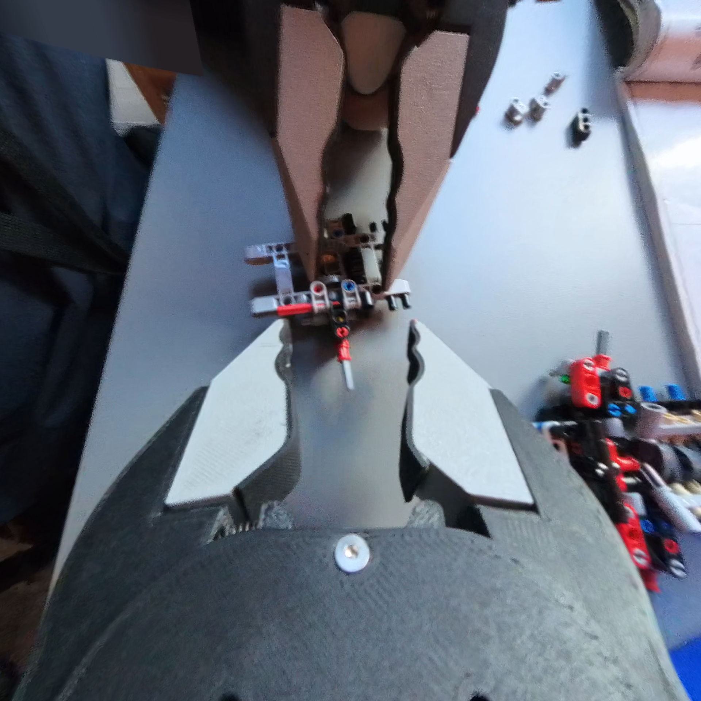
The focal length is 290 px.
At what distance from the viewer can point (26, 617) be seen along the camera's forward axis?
0.70 m

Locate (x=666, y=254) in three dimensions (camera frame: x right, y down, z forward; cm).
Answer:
(19.7, -6.0, 18.3)

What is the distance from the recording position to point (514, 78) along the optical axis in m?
0.22

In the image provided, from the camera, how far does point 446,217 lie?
192 millimetres

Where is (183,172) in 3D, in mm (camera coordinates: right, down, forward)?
(-113, -121, 200)

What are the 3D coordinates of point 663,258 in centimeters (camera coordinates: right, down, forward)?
(19.6, -5.8, 18.4)

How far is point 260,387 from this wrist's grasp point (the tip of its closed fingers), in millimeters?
72

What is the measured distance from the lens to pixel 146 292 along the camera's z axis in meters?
0.18

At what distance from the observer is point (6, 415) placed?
0.458 feet

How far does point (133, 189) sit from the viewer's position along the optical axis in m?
0.20

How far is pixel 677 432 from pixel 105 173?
32.3cm

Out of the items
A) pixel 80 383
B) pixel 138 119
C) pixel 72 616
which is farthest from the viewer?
pixel 138 119

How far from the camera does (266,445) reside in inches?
2.86

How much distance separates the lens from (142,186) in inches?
8.20

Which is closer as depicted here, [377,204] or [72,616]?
[72,616]

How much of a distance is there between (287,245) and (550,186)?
0.18 m

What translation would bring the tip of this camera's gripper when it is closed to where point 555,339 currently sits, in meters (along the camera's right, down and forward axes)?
(0.120, 0.008, 0.018)

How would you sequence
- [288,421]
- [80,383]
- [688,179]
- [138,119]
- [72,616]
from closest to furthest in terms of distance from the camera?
[72,616], [288,421], [80,383], [688,179], [138,119]

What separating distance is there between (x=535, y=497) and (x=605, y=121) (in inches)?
11.35

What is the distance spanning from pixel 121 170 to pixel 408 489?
0.25 meters

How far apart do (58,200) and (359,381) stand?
0.17 meters

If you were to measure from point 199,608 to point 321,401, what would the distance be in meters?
0.12

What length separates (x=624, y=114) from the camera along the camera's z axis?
21.4cm

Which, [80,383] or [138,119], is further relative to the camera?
[138,119]

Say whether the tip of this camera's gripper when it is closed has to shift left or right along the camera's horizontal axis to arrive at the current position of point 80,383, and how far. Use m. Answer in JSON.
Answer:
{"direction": "left", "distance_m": 0.155}

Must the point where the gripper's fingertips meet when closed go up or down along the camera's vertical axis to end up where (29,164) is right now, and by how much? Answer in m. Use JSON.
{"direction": "up", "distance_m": 0.065}

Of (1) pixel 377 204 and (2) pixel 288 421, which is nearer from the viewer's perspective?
(2) pixel 288 421
